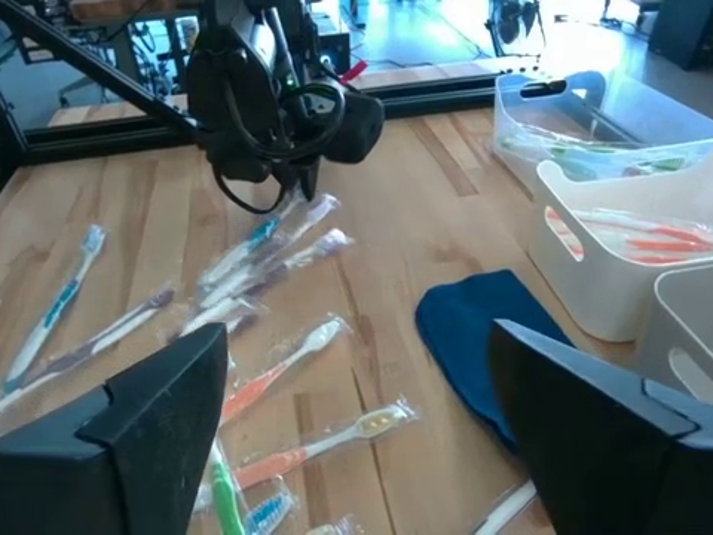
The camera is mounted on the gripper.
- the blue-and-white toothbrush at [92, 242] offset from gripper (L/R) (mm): 236 left
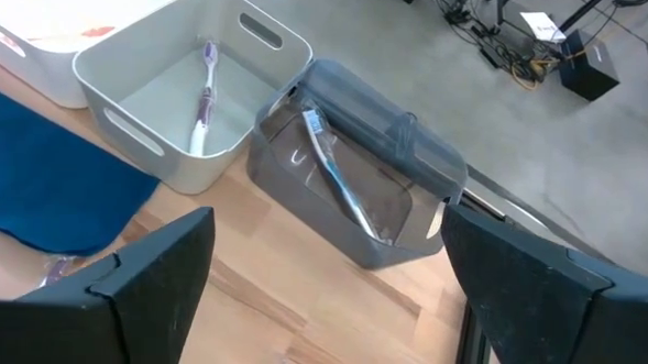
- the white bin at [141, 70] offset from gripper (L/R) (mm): 174 left
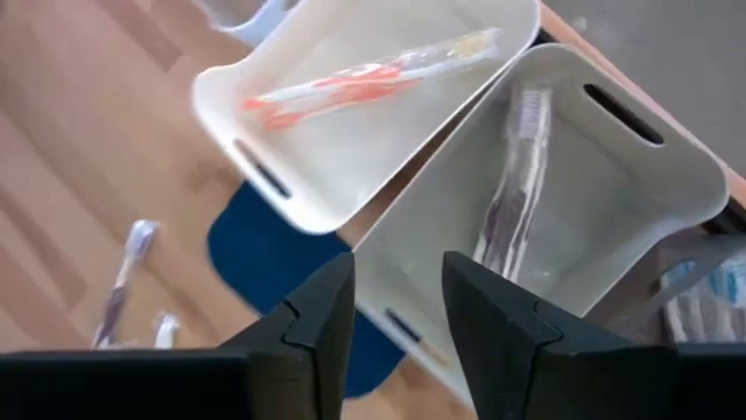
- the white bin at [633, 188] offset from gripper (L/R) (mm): 180 right
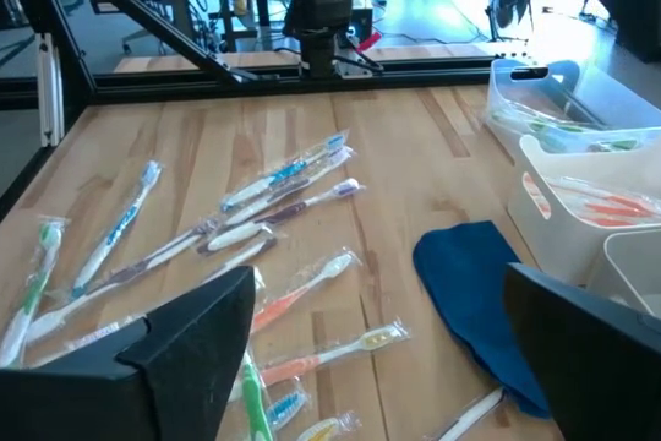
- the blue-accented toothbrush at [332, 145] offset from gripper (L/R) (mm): 36 left
